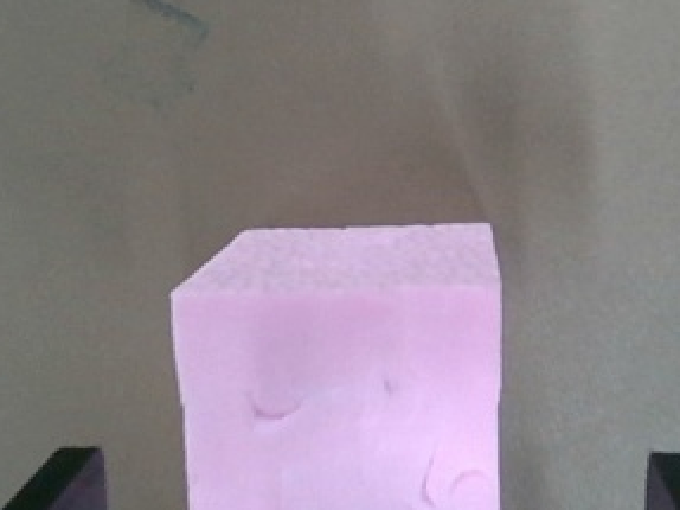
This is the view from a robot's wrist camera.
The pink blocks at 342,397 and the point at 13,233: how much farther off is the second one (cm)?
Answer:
7.3 cm
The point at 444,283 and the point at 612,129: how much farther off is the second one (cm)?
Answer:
5.3 cm
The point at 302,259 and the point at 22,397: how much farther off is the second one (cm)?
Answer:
5.7 cm
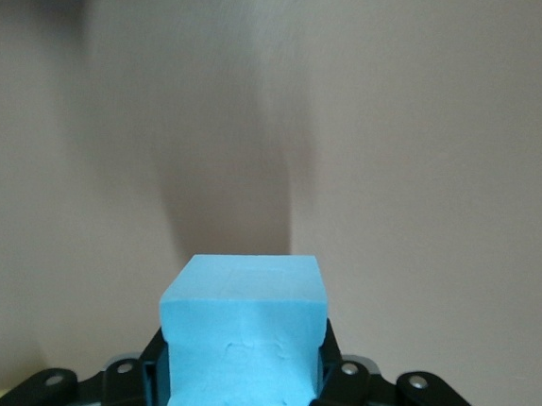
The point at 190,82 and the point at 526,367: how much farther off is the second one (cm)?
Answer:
4.2 cm
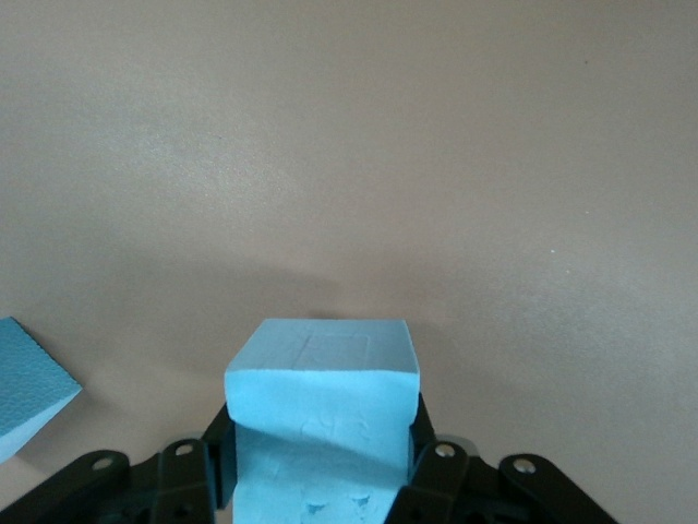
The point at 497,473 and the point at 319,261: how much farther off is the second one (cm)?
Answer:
12.6 cm
